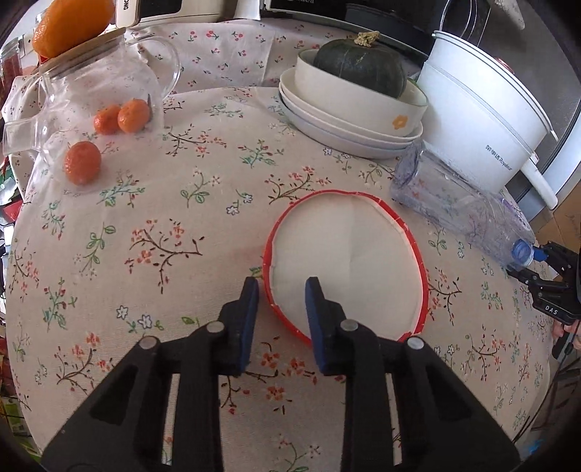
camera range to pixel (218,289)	0.12 m
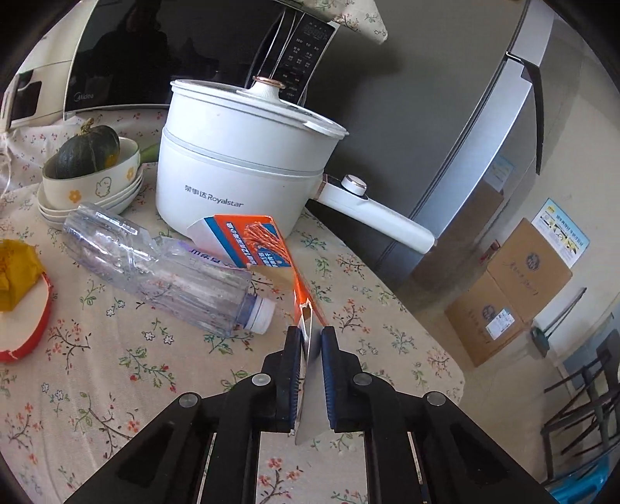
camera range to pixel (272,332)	0.23 m
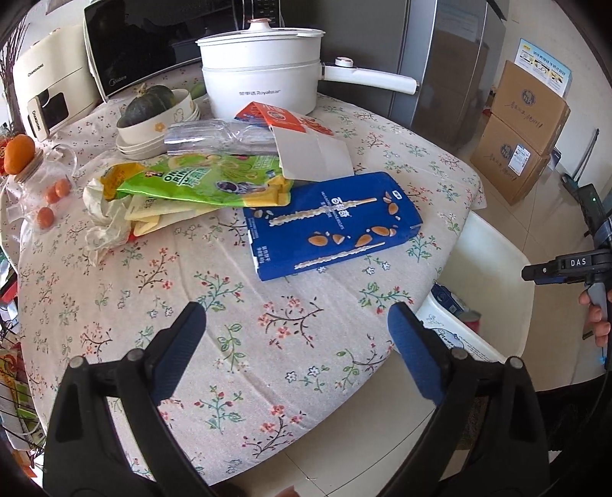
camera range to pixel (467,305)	0.43 m
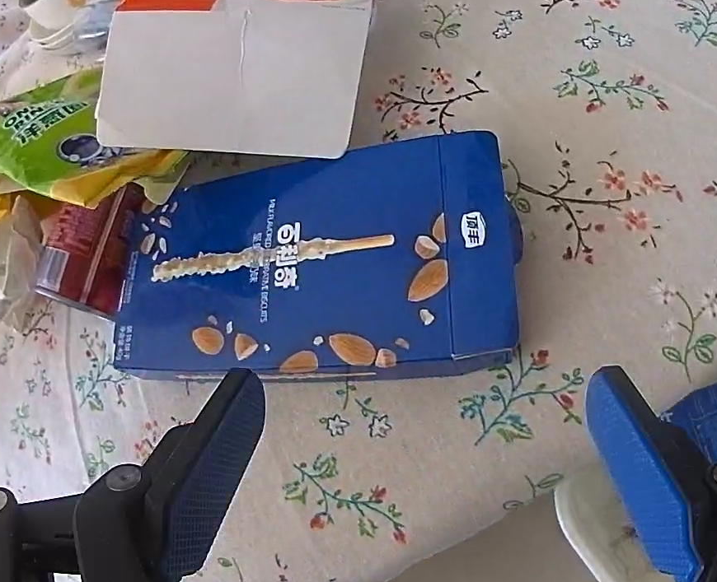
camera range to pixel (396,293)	0.18 m
